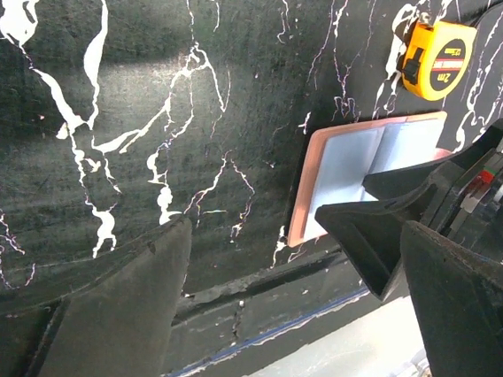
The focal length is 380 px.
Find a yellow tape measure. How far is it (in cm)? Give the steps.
Pixel: (437, 58)
Endpoints: (421, 98), (447, 22)
Size in the image = sqrt((447 - 421)^2 + (98 - 22)^2) = 80 px
Physical size ≈ 5.3 cm
Depth = focal length * physical size / size in the image = 380 * 5.3 / 80 = 25.2 cm
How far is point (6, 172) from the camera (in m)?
0.165
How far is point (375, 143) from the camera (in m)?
0.306
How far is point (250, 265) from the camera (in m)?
0.301
